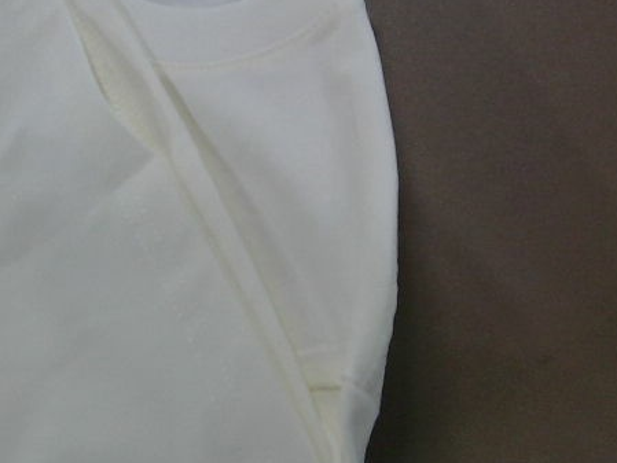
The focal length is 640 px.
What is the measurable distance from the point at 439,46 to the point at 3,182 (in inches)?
6.24

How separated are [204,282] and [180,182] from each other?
35mm

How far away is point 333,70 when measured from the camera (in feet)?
0.70

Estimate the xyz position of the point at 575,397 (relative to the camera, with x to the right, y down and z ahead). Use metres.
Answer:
(0.080, 0.050, 0.196)

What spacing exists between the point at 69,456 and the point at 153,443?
1.12 inches

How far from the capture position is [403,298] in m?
0.20

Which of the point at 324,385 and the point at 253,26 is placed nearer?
the point at 324,385

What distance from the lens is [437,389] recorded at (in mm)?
200

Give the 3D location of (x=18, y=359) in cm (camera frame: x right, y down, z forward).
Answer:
(-9.7, 4.3, 21.3)

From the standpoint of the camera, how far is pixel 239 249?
20.9cm

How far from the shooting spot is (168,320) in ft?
0.69

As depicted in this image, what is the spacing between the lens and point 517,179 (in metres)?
0.20

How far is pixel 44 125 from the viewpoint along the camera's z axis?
0.722 ft

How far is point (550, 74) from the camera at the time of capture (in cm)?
20.7

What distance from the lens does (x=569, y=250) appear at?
0.20 metres

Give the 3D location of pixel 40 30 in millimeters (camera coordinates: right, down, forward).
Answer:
(-97, -73, 223)

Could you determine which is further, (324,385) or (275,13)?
(275,13)

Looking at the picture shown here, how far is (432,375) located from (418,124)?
8.0 centimetres

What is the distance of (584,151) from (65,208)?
0.568 feet
